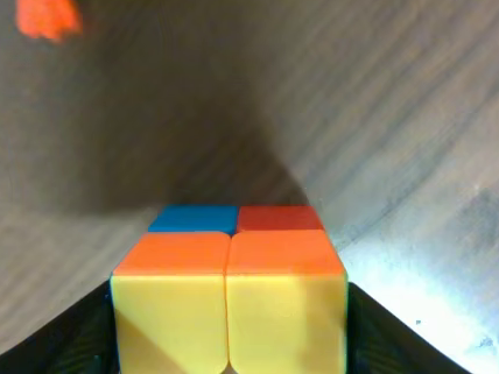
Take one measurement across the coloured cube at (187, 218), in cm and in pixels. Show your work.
Actual size ≈ 2.4 cm
Edge pixels: (158, 217), (236, 220)
Size in the image = √((236 - 158)² + (220 - 217)²) = 78 px
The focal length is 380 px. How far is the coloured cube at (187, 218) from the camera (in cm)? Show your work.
Depth = focal length · actual size / size in the image = 380 · 2.4 / 78 = 11.7 cm
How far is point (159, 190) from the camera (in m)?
0.129
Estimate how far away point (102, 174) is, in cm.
12.9
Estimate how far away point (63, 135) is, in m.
0.128
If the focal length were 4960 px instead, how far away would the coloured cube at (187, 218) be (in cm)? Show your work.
Depth = focal length · actual size / size in the image = 4960 · 2.4 / 78 = 152.6 cm
